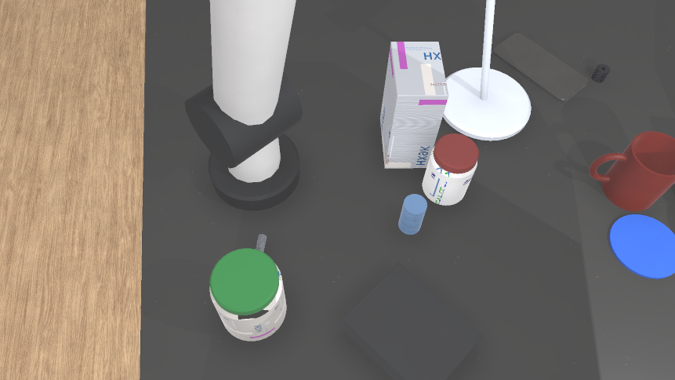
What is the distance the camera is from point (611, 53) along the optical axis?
0.947 meters

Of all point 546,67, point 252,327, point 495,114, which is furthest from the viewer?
point 546,67

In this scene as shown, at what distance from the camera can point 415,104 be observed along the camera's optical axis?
0.679 meters

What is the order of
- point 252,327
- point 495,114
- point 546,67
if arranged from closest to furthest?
point 252,327 < point 495,114 < point 546,67

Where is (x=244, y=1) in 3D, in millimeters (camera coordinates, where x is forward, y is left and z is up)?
(431, 76, 154)

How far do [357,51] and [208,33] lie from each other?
27.0 cm

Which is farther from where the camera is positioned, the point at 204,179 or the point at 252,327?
the point at 204,179

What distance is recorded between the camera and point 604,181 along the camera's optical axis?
2.588 feet

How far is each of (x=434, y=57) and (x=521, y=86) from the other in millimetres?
250

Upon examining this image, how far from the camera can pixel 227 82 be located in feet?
1.803

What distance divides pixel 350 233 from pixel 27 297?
1020 millimetres

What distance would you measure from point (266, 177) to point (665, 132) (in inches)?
25.37

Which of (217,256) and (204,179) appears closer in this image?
(217,256)

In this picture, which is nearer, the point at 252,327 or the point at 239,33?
the point at 239,33

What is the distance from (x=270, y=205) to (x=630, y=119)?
0.604 m

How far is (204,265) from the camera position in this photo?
0.710 meters

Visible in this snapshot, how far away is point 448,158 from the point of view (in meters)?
0.694

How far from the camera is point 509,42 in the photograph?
0.945 meters

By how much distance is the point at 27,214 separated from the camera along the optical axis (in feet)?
4.789

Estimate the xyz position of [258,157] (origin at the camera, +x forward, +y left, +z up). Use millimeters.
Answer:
(695, 104, 43)

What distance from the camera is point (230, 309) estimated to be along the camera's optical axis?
572 millimetres

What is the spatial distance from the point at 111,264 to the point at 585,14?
4.098ft

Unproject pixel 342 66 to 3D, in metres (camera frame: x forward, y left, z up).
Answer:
(0.914, -0.009, 0.214)
